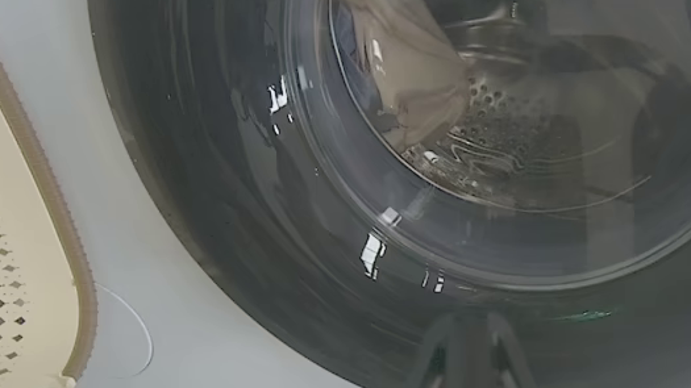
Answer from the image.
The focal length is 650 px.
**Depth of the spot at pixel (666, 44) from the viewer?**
338 mm

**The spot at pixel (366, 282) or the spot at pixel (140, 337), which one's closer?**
The spot at pixel (366, 282)

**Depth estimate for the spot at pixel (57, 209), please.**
467 mm

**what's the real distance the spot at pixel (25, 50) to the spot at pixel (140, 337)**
232 mm

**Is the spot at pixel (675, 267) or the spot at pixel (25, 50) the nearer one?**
The spot at pixel (675, 267)

